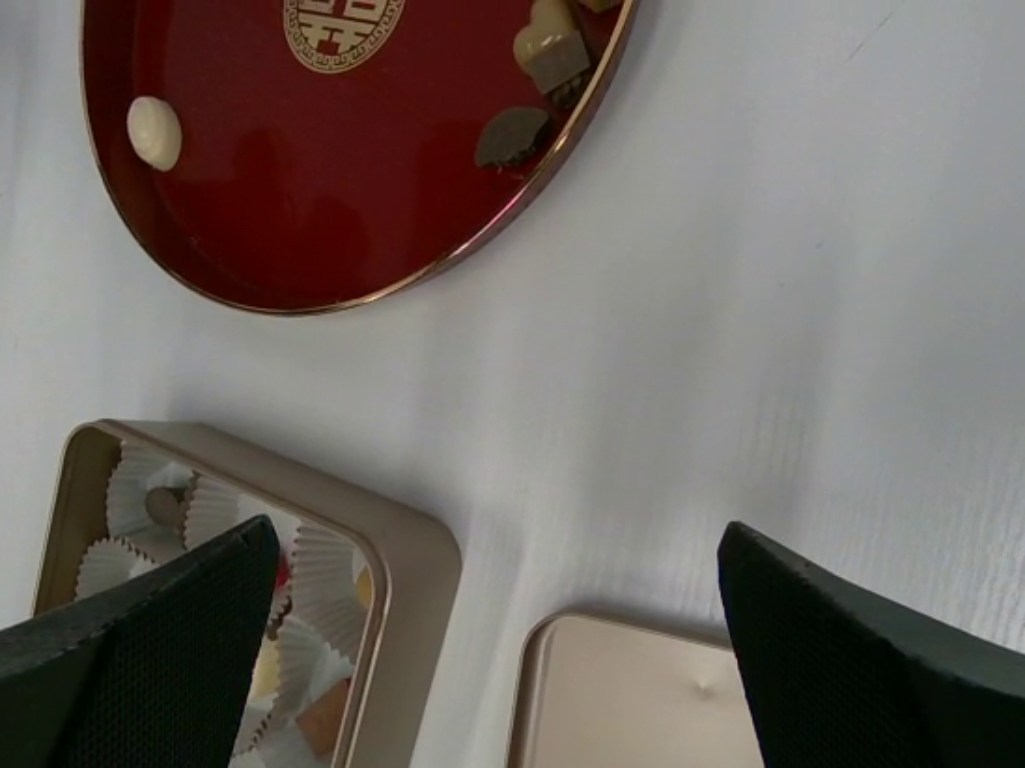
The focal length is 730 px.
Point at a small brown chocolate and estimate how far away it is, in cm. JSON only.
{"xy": [516, 131], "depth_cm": 28.3}
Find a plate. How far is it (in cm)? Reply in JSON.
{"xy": [325, 187], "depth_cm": 33.5}
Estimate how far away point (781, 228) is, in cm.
25.7
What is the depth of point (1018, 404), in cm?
22.7
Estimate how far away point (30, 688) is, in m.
0.073
